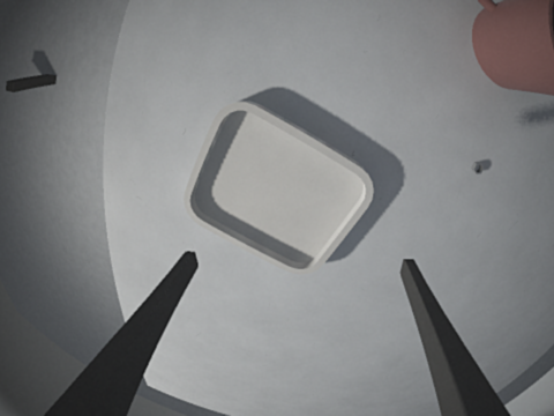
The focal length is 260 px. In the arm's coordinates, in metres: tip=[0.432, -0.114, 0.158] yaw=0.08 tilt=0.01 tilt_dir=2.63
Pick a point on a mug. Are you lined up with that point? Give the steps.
Mug: pixel (531, 52)
Spot straight below the gripper: (307, 187)
Offset right in the picture ≈ 0.134 m
Offset up in the picture ≈ 0.119 m
Picture right, in the arm's axes = (cos(yaw), sin(yaw)) = (cos(0.08), sin(0.08)) = (0.997, 0.080)
Picture up, in the arm's axes = (-sin(yaw), cos(yaw)) = (-0.080, 0.997)
Move = offset right · picture right + offset up · picture up = 0.134 · (0.997, 0.080) + 0.119 · (-0.080, 0.997) = (0.124, 0.129) m
New position = tip + move = (0.432, -0.114) + (0.124, 0.129) = (0.556, 0.015) m
Length of the move = √(0.124² + 0.129²) = 0.179 m
Lined up (within 0.02 m)? 0.179 ≥ 0.02, so no
